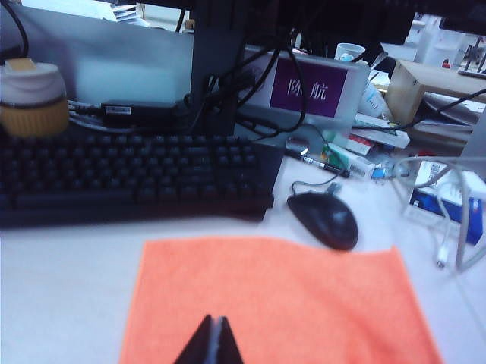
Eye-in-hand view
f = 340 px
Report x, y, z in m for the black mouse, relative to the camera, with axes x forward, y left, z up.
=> (0.416, -0.093, -0.041)
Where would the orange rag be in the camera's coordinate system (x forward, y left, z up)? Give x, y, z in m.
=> (0.340, -0.049, -0.119)
